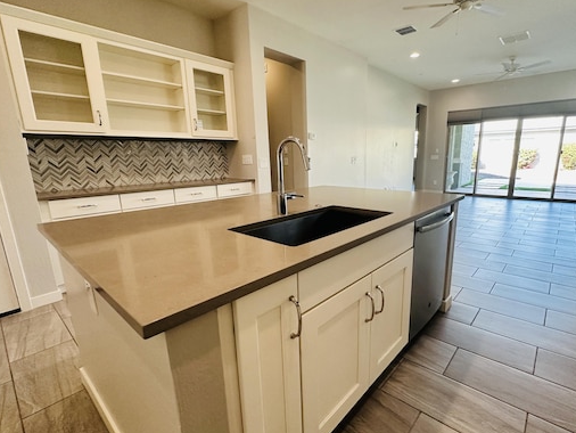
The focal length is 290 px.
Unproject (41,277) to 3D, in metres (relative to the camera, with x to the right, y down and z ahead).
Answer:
(-2.06, 0.52, 2.69)

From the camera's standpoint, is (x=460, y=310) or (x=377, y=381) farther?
(x=460, y=310)

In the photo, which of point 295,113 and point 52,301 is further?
point 295,113

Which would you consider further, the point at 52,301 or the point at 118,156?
the point at 118,156

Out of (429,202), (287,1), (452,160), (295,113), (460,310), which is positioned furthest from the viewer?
(452,160)

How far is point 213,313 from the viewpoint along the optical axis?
2.34ft

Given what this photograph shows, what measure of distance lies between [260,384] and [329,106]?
427 cm

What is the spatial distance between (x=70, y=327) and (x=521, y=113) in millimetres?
9125

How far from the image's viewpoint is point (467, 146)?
303 inches

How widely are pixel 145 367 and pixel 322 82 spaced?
14.1 ft

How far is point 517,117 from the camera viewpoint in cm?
661

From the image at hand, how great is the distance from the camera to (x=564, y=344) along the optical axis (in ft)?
5.51

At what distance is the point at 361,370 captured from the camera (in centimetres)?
128

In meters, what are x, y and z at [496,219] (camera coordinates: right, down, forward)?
(3.85, 0.06, 4.90)

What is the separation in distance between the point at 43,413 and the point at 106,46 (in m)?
3.02

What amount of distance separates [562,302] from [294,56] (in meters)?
3.95

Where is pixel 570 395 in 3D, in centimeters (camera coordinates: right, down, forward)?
(146, 92, 132)

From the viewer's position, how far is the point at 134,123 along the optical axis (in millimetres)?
3360

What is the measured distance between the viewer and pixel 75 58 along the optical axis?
115 inches

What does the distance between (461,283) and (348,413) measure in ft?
6.31

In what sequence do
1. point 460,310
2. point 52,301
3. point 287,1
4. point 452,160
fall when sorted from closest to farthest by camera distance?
point 460,310
point 52,301
point 287,1
point 452,160

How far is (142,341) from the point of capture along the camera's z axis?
830 millimetres

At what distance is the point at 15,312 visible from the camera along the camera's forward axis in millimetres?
2595
